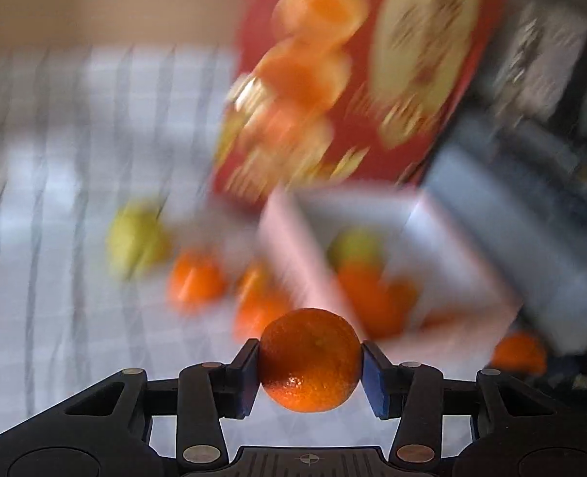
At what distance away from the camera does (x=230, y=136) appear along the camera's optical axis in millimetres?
364

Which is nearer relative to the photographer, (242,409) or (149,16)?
(242,409)

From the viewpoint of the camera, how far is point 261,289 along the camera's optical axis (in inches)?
11.69

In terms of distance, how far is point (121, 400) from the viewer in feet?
0.236

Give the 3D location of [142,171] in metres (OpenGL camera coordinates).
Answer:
(-0.157, 0.072, -0.351)

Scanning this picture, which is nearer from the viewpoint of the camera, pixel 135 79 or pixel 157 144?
pixel 135 79

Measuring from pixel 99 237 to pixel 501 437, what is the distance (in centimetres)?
36.5

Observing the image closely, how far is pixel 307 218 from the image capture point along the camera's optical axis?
37.6cm

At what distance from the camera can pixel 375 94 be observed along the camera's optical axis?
0.333 meters

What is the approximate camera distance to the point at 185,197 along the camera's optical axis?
391mm

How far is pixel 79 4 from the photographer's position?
0.255 meters

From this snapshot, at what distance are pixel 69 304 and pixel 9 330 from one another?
6.1 cm

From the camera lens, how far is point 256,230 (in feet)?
1.306

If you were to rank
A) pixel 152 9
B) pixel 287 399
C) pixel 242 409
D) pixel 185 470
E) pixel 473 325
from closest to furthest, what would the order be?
pixel 185 470 → pixel 242 409 → pixel 287 399 → pixel 473 325 → pixel 152 9

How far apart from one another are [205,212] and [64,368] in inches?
9.12

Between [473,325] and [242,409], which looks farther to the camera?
[473,325]

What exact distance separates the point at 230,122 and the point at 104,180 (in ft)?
0.462

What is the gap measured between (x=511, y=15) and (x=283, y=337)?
54.0 centimetres

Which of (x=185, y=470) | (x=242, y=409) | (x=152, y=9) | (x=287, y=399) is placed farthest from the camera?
(x=152, y=9)

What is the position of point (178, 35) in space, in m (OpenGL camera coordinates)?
(-0.122, 0.214, -0.324)

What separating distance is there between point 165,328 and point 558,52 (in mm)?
470

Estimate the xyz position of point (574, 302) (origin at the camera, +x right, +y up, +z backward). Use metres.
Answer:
(0.286, -0.061, -0.285)

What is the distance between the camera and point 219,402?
96 mm
